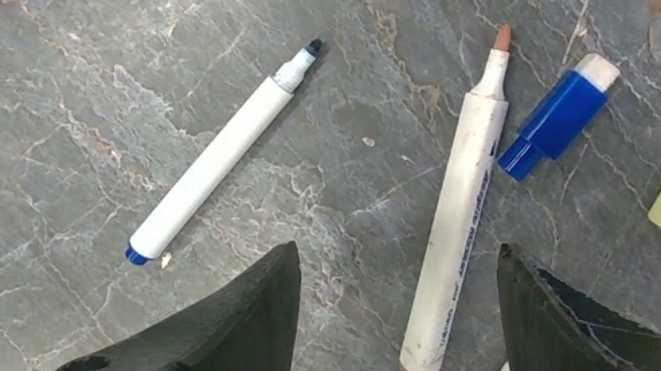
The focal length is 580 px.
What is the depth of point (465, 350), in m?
0.188
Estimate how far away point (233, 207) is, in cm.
17.9
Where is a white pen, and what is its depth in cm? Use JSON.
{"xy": [243, 128], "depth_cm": 16.5}
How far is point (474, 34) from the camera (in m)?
0.166
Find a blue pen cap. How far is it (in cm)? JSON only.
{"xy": [573, 101], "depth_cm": 15.7}
